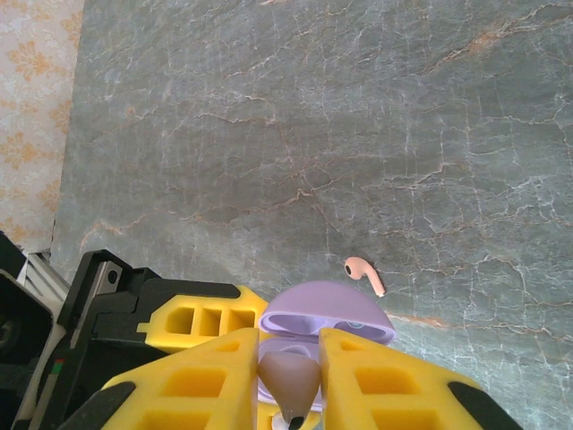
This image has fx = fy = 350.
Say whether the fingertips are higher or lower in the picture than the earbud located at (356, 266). In the picture, the fingertips appear lower than the earbud located at (356, 266).
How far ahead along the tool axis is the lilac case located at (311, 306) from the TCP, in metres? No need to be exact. The fingertips would draw even with the lilac case located at (311, 306) after a forward move of 0.02 metres.
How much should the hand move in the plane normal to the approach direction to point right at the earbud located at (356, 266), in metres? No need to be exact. In gripper coordinates, pointing the fingers straight at the earbud located at (356, 266) calls for a shift of 0.04 metres to the right and 0.06 metres down.
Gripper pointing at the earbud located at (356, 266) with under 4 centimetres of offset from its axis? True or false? false
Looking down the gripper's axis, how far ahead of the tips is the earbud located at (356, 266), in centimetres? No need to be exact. Ignoring sideways offset, the earbud located at (356, 266) is ahead of the fingertips along the approach axis by 12 centimetres.
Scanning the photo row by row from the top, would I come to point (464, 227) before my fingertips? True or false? True.
